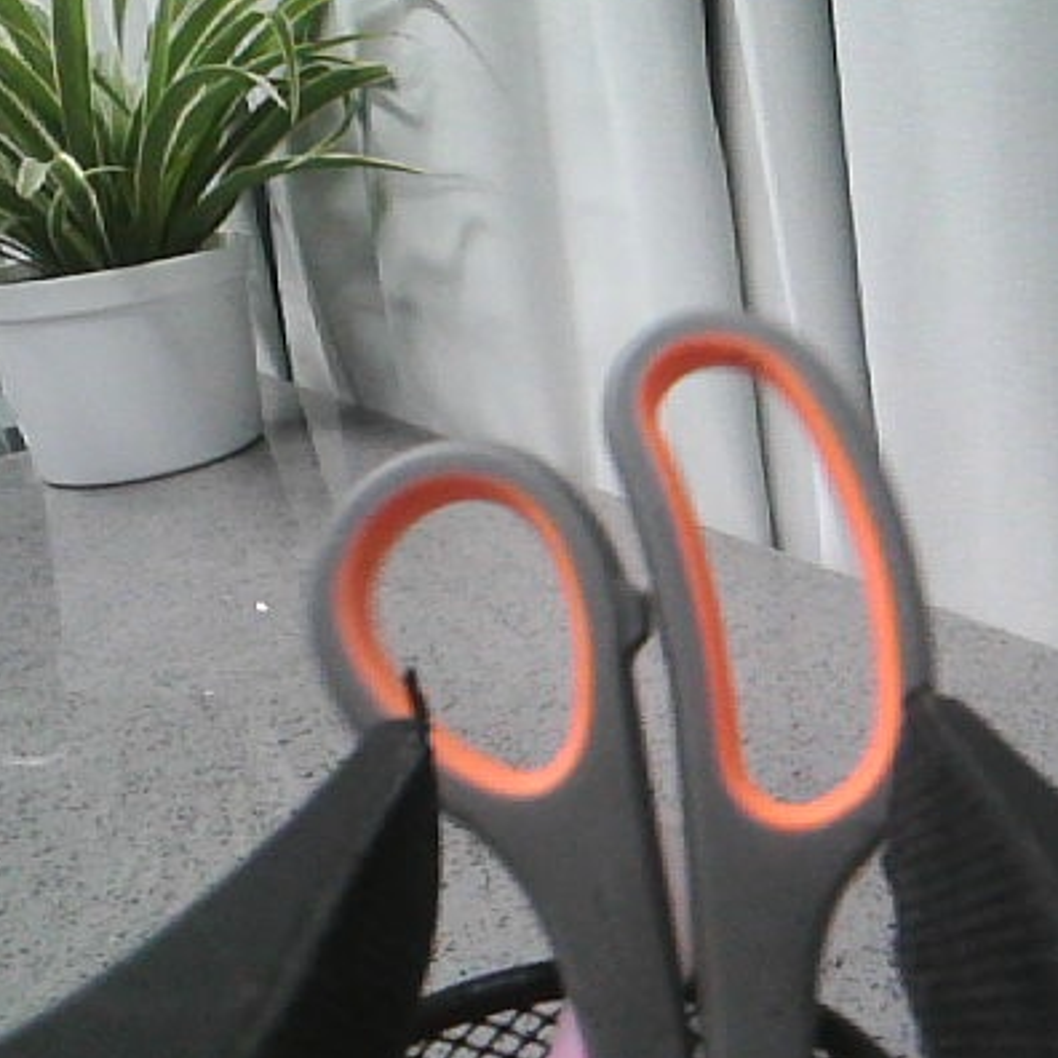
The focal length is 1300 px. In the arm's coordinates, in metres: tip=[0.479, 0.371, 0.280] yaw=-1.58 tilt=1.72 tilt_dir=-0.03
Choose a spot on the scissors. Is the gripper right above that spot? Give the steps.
Scissors: pixel (613, 904)
Spot straight below the gripper: (684, 824)
Error right in the image ~ -0.007 m
Error up in the image ~ -0.004 m
Image right, in the arm's axes = (cos(yaw), sin(yaw)) = (cos(-1.58), sin(-1.58)) = (-0.009, -1.000)
Image up, in the arm's axes = (-sin(yaw), cos(yaw)) = (1.000, -0.009)
Move = error right * image right + error up * image up = -0.007 * (-0.009, -1.000) + (-0.004) * (1.000, -0.009) = (-0.004, 0.007) m
New position = tip + move = (0.479, 0.371) + (-0.004, 0.007) = (0.475, 0.378) m
Length of the move = sqrt((-0.004)**2 + 0.007**2) = 0.008 m
Lined up (within 0.02 m)? 0.008 < 0.02, so yes
